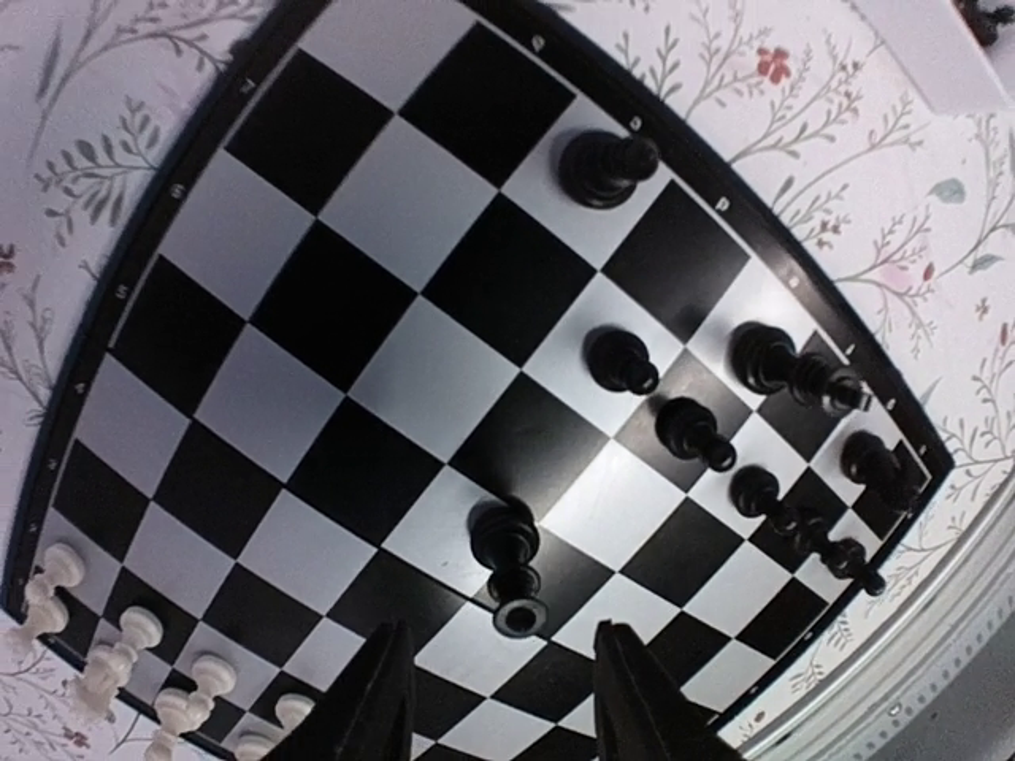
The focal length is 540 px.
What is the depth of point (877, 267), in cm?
15.8
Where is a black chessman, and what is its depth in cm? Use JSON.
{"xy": [600, 170], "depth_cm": 12.1}
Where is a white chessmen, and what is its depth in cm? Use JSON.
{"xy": [143, 633], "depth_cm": 14.0}
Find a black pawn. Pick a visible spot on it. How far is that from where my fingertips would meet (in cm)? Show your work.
Where the fingertips would meet: at (504, 646), depth ≈ 9.4 cm
Black pawn: at (685, 424), depth ≈ 13.7 cm
Forward = object depth - fingertip depth = 13.7 - 9.4 = 4.3 cm
Right of the fingertips ≈ 4.8 cm
Down from the fingertips ≈ -3.8 cm
Total distance = √(forward² + right² + down²) = √(4.3² + 4.8² + (-3.8)²) = 7.5 cm
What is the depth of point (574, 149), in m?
0.122
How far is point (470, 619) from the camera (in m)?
0.153
